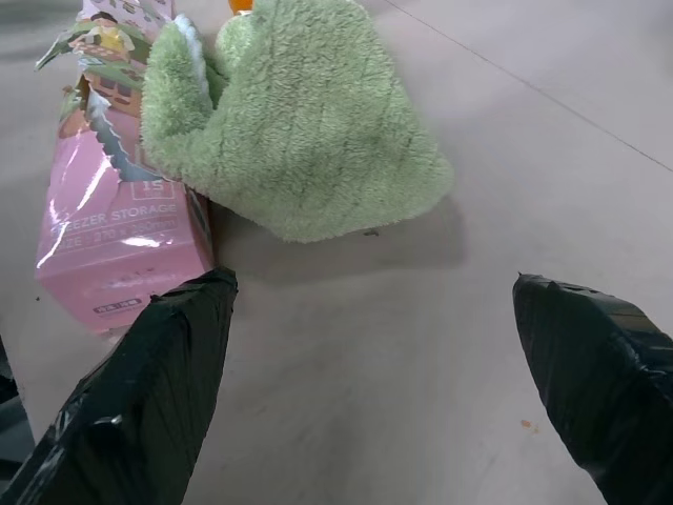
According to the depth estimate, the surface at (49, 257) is 15.5cm from the camera.
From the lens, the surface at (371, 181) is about 16.8cm away.
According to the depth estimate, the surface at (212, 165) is 15.4cm from the camera.
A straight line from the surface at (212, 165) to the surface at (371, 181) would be 6.2cm long.
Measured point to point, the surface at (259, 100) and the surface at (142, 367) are 11.1cm apart.
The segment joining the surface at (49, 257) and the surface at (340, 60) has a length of 13.1cm.
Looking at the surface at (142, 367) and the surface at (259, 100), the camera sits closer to the surface at (142, 367).
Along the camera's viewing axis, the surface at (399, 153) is 16.2cm out.
